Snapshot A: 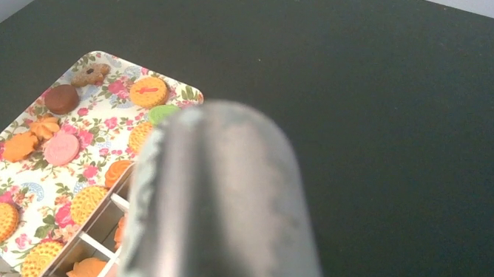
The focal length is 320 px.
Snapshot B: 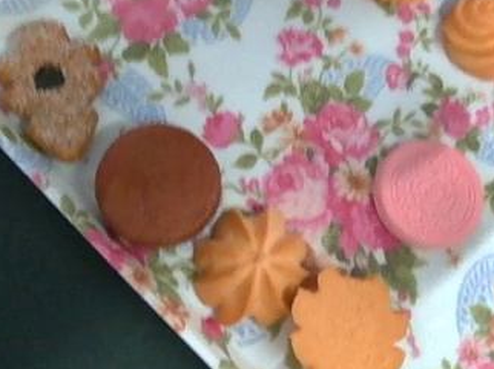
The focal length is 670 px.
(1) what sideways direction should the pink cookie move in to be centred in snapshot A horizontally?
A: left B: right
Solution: B: right
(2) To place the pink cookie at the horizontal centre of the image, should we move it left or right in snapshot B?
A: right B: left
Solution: B: left
